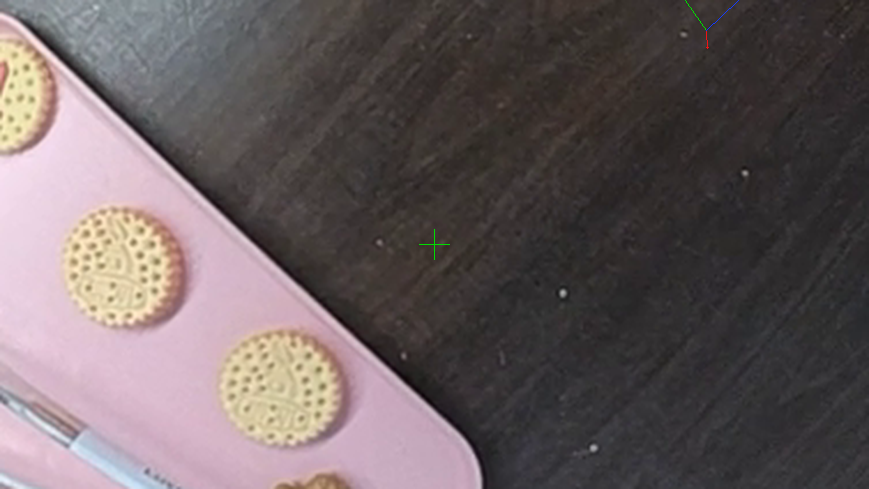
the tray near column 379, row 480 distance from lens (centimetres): 31.1
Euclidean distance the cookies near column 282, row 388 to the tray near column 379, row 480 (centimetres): 5.8
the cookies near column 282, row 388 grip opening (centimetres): 5.0
